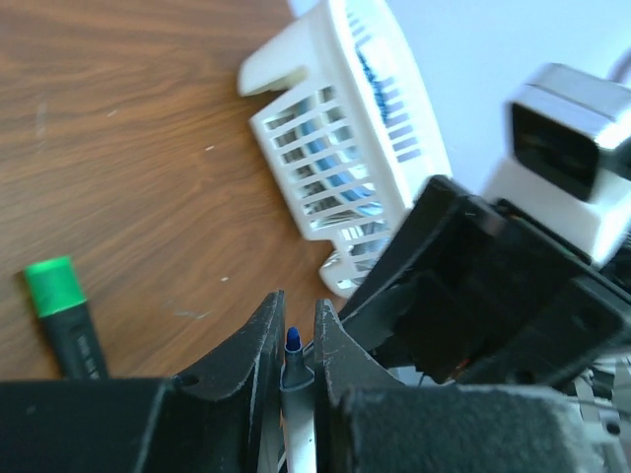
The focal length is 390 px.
Prompt: Give me the depth of the surface at (x=161, y=62). [metres] No need to be exact. Reply in plain English.
Response: I'd estimate 0.38 meters.

Prompt: Next: the surface at (x=365, y=42) or the surface at (x=439, y=366), which is closer to the camera? Reply in plain English.
Response: The nearer one is the surface at (x=439, y=366).

Prompt: Need depth of the surface at (x=387, y=21) from the camera. [metres] No need to be exact. Reply in plain English.
Response: 0.56 meters, roughly.

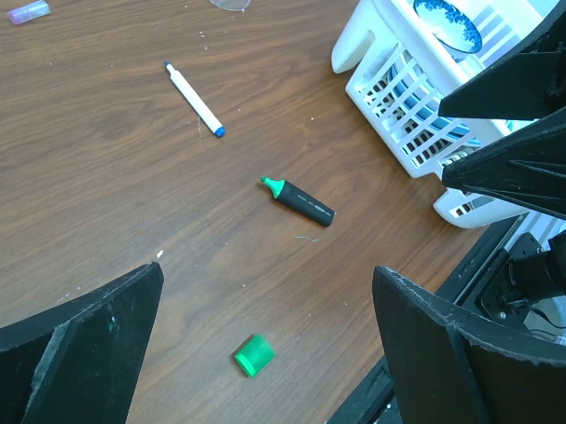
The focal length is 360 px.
Prompt: Give me the depth of the surface at (x=553, y=400). [metres] No need to be exact. Reply in plain English.
Response: I'd estimate 0.05 meters.

Prompt: Next: the surface at (x=310, y=331) or the surface at (x=62, y=299), which is closer to the camera? Reply in plain English.
Response: The nearer one is the surface at (x=62, y=299).

Prompt: Need depth of the surface at (x=10, y=417) from the camera. [metres] No need to be exact. Reply in plain English.
Response: 0.07 meters, roughly.

